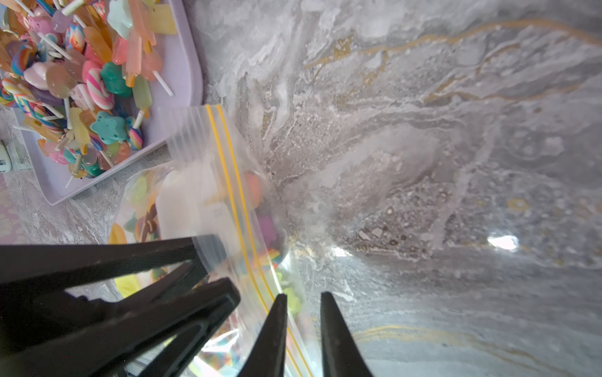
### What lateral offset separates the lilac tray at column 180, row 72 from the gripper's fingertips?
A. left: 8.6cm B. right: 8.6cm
A.

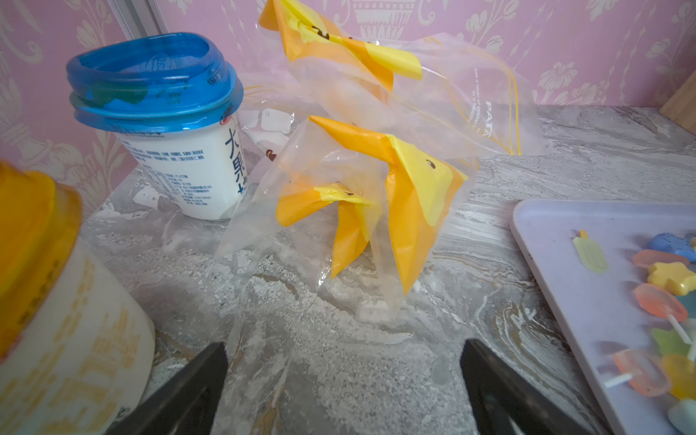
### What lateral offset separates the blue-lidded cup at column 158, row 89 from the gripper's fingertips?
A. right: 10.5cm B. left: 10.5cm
B.

